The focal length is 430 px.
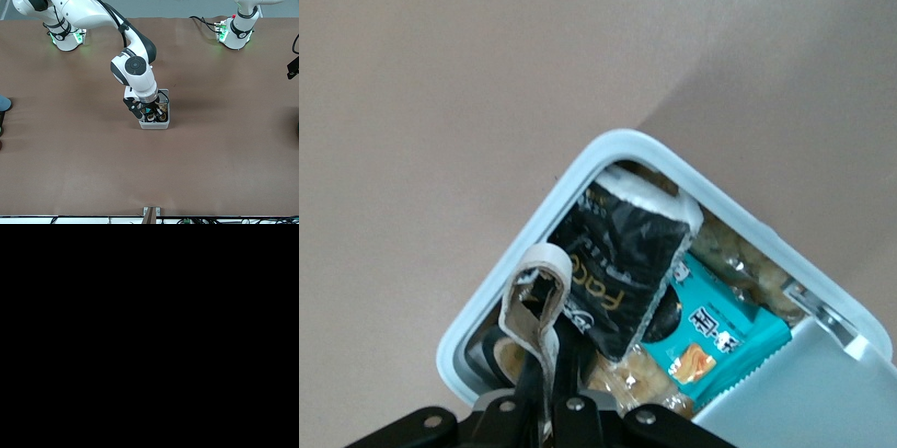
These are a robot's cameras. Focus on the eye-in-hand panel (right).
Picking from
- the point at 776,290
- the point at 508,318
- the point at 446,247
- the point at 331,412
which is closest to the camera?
the point at 508,318

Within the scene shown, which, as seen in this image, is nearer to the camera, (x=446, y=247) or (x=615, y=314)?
(x=615, y=314)

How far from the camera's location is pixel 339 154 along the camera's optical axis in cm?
31.7

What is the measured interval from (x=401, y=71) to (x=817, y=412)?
1.053ft

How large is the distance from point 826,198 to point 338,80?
0.35m

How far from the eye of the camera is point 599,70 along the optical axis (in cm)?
27.4

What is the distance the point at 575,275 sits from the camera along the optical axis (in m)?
0.18

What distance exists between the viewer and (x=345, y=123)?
1.017 feet

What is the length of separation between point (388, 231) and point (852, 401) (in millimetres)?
315

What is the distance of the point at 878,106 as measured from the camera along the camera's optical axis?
0.26m

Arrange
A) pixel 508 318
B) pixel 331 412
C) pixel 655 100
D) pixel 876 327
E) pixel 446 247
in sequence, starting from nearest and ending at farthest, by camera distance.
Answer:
1. pixel 508 318
2. pixel 876 327
3. pixel 655 100
4. pixel 446 247
5. pixel 331 412

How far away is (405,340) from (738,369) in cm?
27.2

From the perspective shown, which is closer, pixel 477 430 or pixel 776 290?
pixel 477 430

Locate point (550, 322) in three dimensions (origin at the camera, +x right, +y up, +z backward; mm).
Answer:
(-15, -32, -136)

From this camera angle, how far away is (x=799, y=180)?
0.27 meters

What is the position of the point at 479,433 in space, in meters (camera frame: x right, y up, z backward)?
(-0.029, -0.052, -0.104)

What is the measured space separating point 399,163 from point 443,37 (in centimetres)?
9.7

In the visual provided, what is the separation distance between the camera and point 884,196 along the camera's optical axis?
26.6 centimetres

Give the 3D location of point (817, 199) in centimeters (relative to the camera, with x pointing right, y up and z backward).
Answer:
(13.8, 1.6, -27.2)

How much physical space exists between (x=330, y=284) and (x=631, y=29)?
313mm

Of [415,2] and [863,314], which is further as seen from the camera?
[415,2]

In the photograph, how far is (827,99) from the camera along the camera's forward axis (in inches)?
10.15

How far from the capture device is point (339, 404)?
0.38 metres
